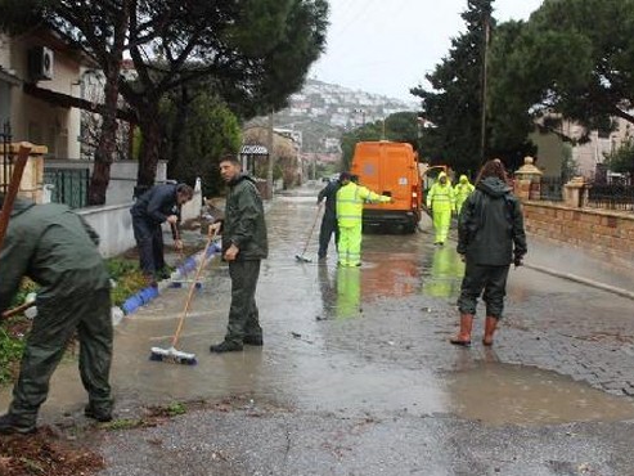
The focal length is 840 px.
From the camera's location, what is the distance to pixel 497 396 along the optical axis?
6.22 metres

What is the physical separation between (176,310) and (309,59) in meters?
11.8

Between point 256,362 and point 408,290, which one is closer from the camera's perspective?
point 256,362

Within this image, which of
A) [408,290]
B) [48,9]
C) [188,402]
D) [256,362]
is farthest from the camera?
[48,9]

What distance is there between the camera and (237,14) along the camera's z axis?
16778 millimetres

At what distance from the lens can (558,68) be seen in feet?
79.2

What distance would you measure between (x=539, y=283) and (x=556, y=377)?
6.16 meters

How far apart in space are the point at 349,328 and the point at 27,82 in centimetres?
1521

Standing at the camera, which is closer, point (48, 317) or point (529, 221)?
point (48, 317)

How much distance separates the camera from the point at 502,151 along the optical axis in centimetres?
3183

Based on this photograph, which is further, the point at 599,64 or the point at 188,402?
the point at 599,64

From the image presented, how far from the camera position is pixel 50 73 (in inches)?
859

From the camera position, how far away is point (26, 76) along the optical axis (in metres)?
21.4

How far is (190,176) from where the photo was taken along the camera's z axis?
89.5 ft

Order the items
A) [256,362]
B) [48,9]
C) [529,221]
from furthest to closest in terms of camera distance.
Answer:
1. [529,221]
2. [48,9]
3. [256,362]

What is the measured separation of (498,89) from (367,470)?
78.7ft

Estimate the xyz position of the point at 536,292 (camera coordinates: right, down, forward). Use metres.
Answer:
(3.09, 0.77, 11.78)

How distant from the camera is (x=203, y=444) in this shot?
16.1 feet

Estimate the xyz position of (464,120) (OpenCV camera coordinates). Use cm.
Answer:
(611, -486, 3464)

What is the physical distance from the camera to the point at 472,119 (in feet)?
113

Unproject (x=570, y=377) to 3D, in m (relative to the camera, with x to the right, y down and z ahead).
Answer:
(2.06, 1.14, 6.83)

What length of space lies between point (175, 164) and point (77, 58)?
159 inches

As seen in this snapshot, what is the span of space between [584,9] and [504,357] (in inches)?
811
